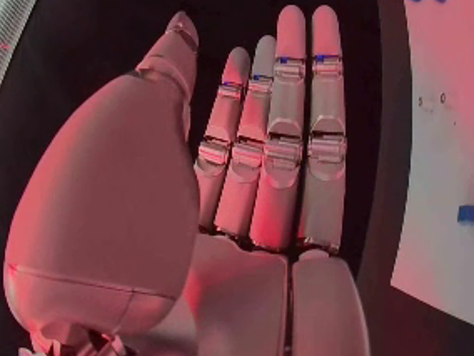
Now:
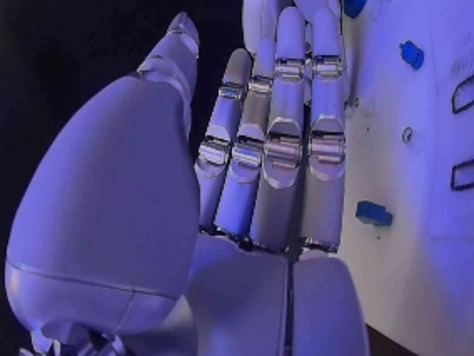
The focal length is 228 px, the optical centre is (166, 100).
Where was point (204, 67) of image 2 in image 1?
hidden
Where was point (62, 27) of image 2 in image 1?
[105, 61]
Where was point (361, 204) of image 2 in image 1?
[462, 208]
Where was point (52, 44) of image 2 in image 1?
[97, 80]
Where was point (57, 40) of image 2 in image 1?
[101, 75]
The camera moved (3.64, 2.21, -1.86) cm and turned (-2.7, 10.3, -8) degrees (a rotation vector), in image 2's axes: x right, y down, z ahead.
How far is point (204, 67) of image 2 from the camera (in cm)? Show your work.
Same point in image 1: hidden, so can't triangulate
Estimated depth: about 61.0 cm
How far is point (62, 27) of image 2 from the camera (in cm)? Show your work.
Same point in image 1: (105, 61)
Lens distortion: too large to triangulate
Estimated depth: about 73.4 cm
